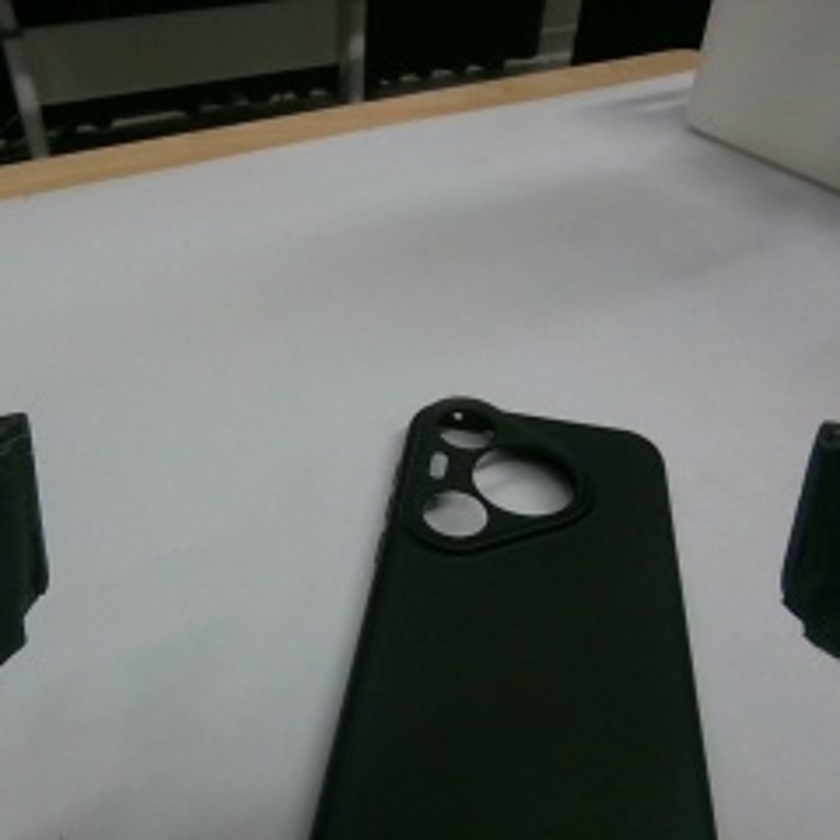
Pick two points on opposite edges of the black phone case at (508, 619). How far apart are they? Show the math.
Real size ≈ 7.7 cm
Edges: (365, 619), (684, 619)
Size in pixels = 684 − 365 = 319 px
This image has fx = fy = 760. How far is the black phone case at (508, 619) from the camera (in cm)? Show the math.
Depth = focal length × real size ÷ size in pixels = 760 × 7.7 ÷ 319 = 18.3 cm
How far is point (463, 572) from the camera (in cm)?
19.2
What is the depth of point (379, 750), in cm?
15.6
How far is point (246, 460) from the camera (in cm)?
23.7
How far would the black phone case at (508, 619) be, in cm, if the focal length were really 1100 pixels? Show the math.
Depth = focal length × real size ÷ size in pixels = 1100 × 7.7 ÷ 319 = 26.6 cm
